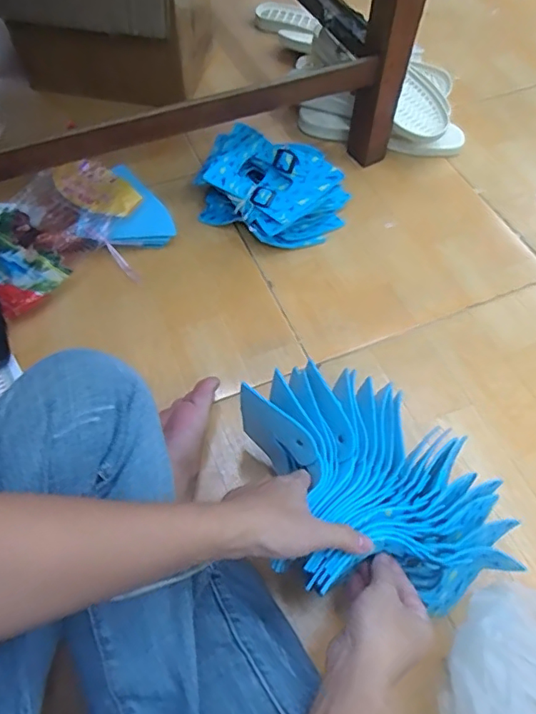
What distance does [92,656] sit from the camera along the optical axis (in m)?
0.44

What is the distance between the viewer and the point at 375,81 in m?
0.76

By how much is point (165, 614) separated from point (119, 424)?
16.0 cm

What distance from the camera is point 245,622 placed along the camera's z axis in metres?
0.49

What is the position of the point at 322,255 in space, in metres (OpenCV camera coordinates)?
(0.081, -0.155, 0.794)

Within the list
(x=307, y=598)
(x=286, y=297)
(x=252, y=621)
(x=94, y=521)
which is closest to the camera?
(x=94, y=521)

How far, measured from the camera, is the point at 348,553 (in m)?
0.46

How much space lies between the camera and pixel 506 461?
2.145 feet

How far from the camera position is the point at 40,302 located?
704 mm

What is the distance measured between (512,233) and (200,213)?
0.49 m

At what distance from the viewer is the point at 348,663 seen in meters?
0.41

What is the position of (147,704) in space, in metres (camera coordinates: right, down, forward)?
(-0.095, 0.269, 0.448)

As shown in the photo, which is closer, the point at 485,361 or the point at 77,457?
the point at 77,457

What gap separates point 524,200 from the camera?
86.8 centimetres

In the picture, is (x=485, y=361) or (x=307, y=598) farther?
(x=485, y=361)

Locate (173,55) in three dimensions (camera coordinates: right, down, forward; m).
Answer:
(-0.161, -0.514, 0.863)

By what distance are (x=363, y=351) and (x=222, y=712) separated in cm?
43.2

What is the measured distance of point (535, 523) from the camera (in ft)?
2.01

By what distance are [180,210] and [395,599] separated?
63.2cm

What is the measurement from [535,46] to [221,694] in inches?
50.57

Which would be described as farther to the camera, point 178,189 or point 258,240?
point 178,189

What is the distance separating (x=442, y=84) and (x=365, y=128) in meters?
0.23

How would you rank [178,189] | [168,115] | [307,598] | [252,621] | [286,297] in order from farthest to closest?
1. [178,189]
2. [286,297]
3. [168,115]
4. [307,598]
5. [252,621]
